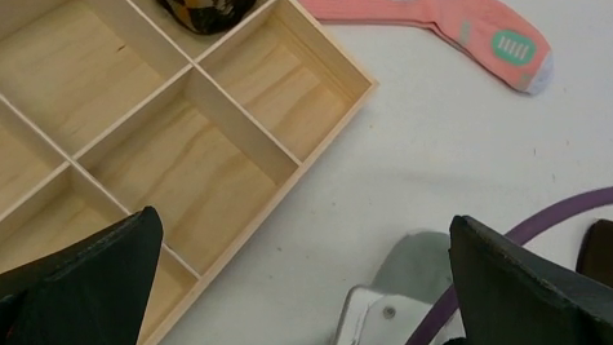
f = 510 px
Suppose the gripper slides to the right. Is it moving away from the grey sock?
a: Yes
b: No
b
Picture the gripper moving 6cm forward the way it points: would its fingertips end up short of the grey sock?
a: No
b: Yes
b
